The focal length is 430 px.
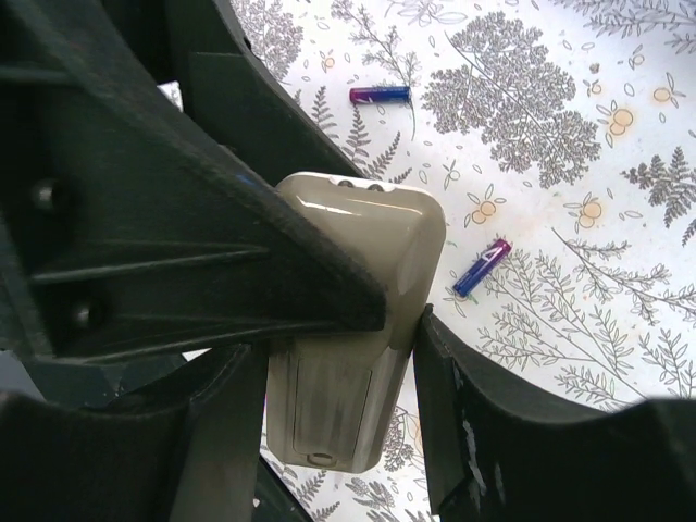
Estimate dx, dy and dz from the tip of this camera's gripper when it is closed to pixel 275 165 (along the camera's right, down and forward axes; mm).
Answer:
(-26, -56, 10)

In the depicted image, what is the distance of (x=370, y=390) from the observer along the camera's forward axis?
0.14 metres

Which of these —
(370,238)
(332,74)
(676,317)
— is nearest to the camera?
(370,238)

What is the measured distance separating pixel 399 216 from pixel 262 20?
31.2 centimetres

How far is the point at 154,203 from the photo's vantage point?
0.09 m

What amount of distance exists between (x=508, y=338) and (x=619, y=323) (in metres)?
0.06

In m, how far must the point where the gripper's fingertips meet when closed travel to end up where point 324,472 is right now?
0.18

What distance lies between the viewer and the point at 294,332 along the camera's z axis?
0.11 metres

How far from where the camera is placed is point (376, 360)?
0.433 ft

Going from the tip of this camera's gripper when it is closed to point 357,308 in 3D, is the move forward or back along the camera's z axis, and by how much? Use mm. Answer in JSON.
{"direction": "back", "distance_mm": 41}

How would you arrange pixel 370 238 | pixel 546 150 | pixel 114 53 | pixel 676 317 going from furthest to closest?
1. pixel 546 150
2. pixel 676 317
3. pixel 370 238
4. pixel 114 53

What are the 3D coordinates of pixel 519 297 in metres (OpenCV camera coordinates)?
(0.106, 0.020, 0.263)

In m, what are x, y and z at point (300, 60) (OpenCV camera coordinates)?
(-0.037, -0.159, 0.329)

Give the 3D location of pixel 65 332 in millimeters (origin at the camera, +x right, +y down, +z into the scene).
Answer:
(-65, 15, 98)

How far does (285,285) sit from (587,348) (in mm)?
217

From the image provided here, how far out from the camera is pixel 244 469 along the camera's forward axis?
0.300ft

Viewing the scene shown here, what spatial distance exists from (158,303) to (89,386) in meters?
0.31

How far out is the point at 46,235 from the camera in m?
0.09

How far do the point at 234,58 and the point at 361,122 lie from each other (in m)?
0.18

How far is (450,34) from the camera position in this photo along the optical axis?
296 millimetres

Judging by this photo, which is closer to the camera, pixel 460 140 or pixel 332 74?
pixel 460 140

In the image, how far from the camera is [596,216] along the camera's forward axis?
0.839ft

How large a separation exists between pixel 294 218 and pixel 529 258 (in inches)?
8.18

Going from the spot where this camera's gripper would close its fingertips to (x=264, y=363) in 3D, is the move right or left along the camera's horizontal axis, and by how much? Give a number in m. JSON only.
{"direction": "left", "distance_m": 0.020}

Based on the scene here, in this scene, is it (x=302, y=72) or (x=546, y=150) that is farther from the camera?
(x=302, y=72)

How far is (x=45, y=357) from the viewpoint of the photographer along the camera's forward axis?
0.10 m

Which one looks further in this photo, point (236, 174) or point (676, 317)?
point (676, 317)
